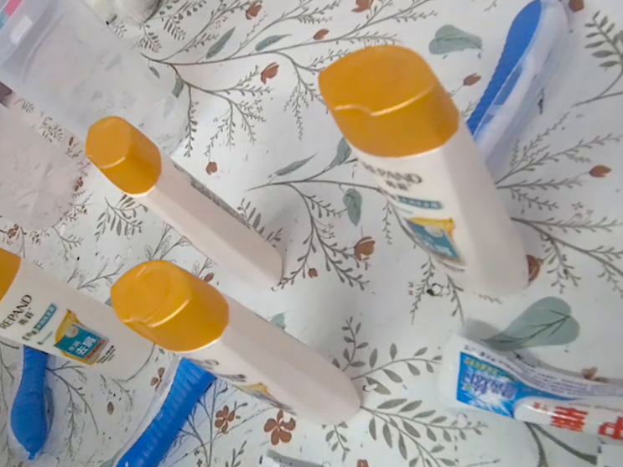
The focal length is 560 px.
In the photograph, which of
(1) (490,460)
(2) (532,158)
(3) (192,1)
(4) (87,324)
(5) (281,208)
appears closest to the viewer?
(1) (490,460)

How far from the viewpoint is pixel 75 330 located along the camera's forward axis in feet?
0.969

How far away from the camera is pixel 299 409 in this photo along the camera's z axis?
0.232m

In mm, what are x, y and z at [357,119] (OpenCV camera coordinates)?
(12, -30, 168)

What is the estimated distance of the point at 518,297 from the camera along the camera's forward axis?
243 mm

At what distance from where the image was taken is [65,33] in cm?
34.2

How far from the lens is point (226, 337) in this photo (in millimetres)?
180

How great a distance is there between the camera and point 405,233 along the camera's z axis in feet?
0.936

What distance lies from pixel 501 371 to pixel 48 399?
1.009 ft

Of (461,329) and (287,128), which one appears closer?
(461,329)

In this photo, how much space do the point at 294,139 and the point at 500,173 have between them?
0.434ft

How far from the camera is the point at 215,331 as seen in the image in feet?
0.579

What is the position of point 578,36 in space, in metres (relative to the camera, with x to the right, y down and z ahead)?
(0.123, -0.084, 0.287)

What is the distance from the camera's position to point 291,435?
0.872ft

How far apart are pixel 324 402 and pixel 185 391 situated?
9.6 centimetres

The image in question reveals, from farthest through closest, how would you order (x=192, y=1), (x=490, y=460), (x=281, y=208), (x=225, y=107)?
(x=192, y=1) > (x=225, y=107) > (x=281, y=208) > (x=490, y=460)

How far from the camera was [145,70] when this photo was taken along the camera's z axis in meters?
0.397

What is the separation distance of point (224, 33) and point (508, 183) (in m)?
0.277

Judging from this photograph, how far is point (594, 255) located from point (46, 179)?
404mm

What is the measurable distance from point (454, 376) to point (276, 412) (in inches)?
3.65

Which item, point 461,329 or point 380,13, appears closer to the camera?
point 461,329

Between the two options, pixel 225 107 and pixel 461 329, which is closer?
pixel 461 329

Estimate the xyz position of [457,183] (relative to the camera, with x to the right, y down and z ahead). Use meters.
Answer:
(0.044, -0.014, 0.183)
